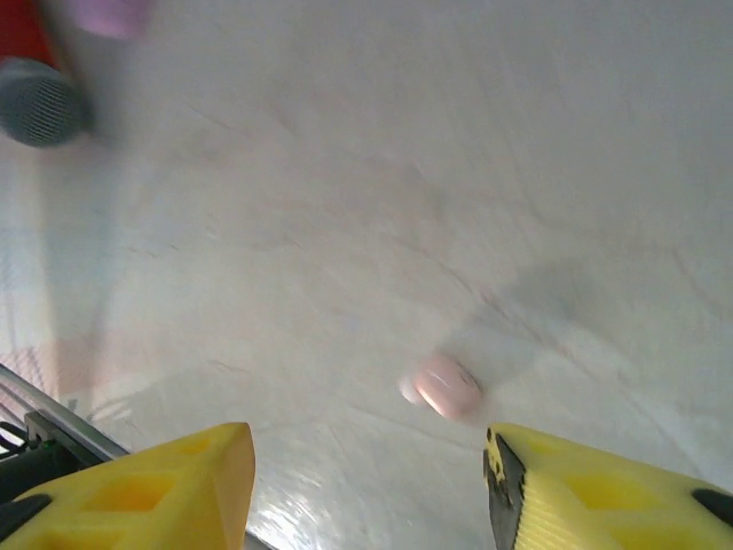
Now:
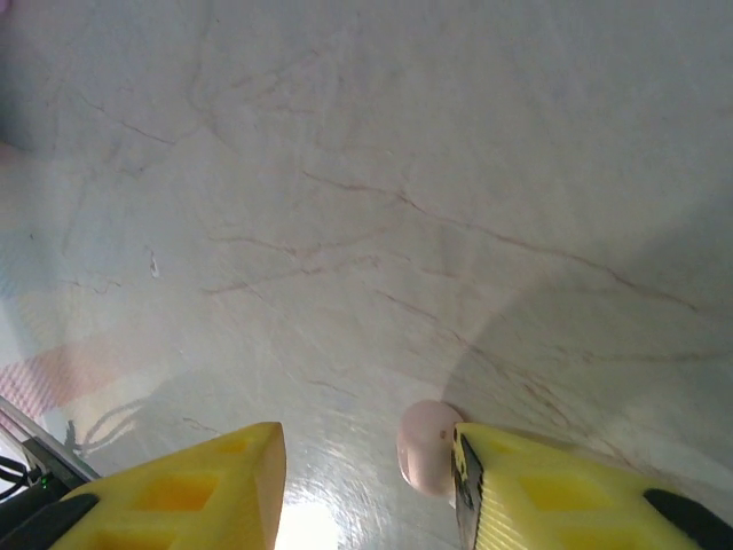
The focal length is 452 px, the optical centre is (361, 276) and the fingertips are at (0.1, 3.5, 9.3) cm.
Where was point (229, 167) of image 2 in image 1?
[293, 151]
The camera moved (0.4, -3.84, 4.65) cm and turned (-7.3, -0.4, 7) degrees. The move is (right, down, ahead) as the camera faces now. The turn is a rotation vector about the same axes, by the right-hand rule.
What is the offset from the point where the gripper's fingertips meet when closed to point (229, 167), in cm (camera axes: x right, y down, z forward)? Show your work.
Same point in image 1: (293, 151)
Lens distortion: small
With the camera's turn undone = (293, 151) rotated by (7.3, 0.4, -7) degrees = (274, 96)
Disparity in y = 96 - 167 = -71 px
Pixels from centre = 96 - 276 = -180 px
Depth = (focal length * move down - pixels from centre * move ahead) / disparity = (452 * (-3.84) - (-180) * 4.65) / (-71) = (-1735.68 - (-837)) / (-71) = -898.68 / (-71) = 12.7 cm
Right of the camera = (x - centre x) * depth / focal length = (229 - 361) * 12.7 / 452 = -3.7 cm
Down from the camera = (y - centre y) * depth / focal length = (167 - 276) * 12.7 / 452 = -3.1 cm
From the fingertips = (right, down, depth) - fingertips = (-3.7, -3.1, 12.7) - (0.1, 3.5, 9.3) = (-3.8, -6.6, 3.4) cm
Between the fingers? no
